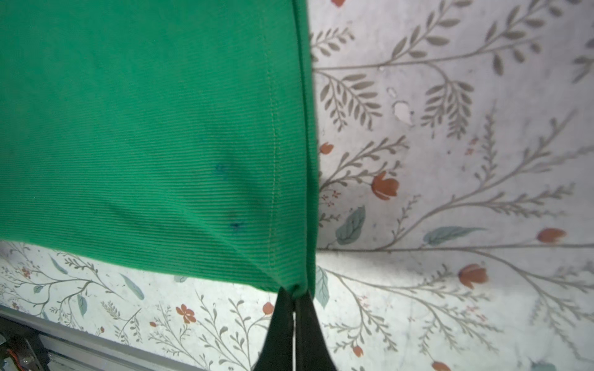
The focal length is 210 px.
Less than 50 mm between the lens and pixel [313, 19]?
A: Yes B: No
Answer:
B: No
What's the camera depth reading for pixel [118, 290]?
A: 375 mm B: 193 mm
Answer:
B: 193 mm
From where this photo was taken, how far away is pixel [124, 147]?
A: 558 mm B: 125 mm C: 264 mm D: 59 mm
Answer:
B: 125 mm
